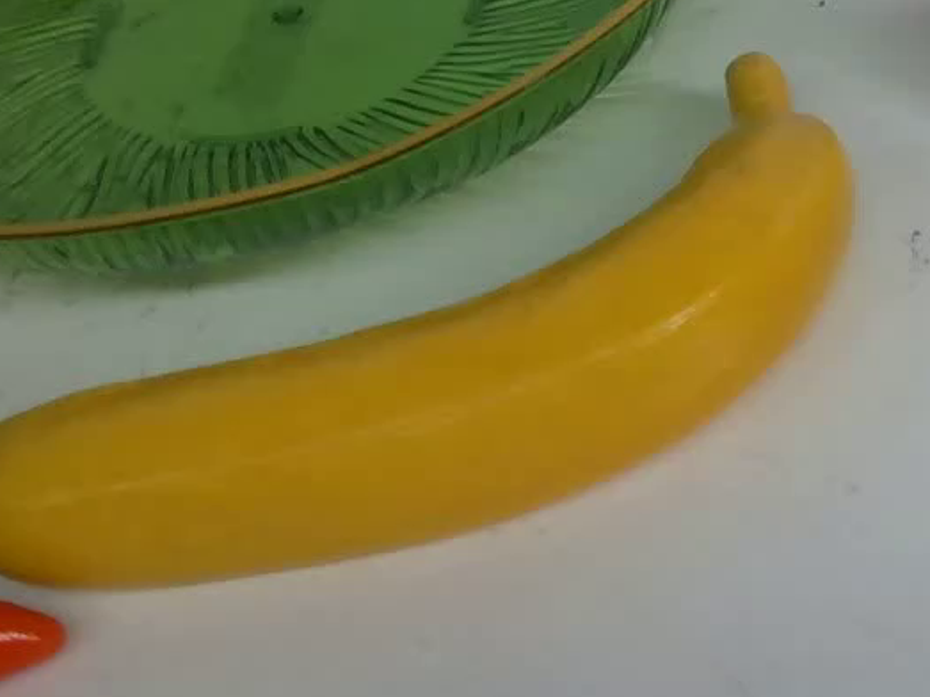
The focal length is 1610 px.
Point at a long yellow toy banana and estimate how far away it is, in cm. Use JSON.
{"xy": [409, 411], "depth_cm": 26.6}
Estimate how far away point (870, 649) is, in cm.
25.5
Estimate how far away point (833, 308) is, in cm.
31.0
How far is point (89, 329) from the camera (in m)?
0.343
